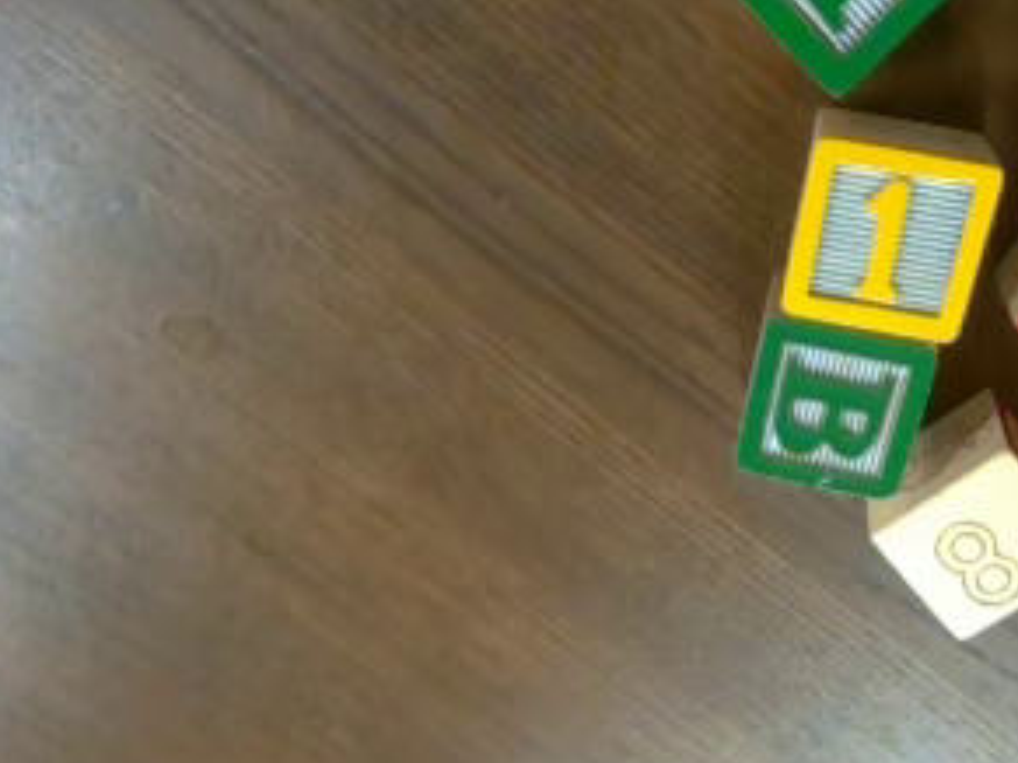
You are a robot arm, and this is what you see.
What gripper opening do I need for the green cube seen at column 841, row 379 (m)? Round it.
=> 0.03 m.
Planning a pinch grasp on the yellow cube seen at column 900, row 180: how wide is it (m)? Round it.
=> 0.03 m.
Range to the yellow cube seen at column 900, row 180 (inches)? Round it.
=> 7 in.
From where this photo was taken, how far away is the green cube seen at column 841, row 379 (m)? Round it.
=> 0.20 m.
